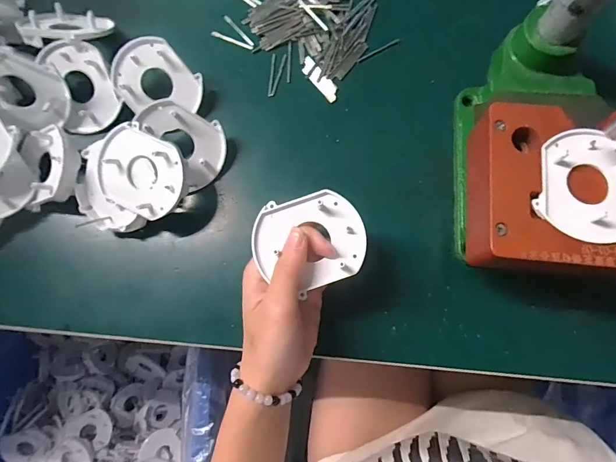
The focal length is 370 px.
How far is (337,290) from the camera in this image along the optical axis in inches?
10.94

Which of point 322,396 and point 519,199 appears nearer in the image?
point 519,199

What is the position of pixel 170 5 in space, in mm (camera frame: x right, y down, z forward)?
(-130, -212, 351)

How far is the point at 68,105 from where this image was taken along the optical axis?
31.2 centimetres

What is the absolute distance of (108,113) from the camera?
1.067ft

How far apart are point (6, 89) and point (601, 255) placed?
1.455 ft

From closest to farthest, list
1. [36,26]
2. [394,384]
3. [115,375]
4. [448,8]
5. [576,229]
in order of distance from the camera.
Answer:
1. [576,229]
2. [36,26]
3. [448,8]
4. [394,384]
5. [115,375]

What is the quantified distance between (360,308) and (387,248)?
0.051m

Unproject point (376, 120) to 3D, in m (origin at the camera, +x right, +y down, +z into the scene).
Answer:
(0.058, -0.093, 0.314)

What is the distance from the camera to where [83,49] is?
0.304 m

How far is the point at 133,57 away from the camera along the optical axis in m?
0.300

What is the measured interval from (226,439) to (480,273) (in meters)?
0.213

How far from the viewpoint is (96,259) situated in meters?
0.298

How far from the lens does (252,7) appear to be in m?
0.344

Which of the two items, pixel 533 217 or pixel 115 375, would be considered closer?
pixel 533 217

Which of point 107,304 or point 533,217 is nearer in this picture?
point 533,217

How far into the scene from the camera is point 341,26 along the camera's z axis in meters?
0.333

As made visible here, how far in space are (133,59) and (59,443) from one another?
0.580 meters

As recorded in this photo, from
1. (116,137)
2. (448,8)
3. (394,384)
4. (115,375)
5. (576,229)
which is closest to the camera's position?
(576,229)

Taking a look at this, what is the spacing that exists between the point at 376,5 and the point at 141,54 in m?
0.210

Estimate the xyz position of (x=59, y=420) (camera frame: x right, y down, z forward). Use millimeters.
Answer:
(-383, 292, 574)

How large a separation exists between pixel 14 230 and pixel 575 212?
417 millimetres

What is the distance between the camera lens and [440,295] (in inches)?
10.95
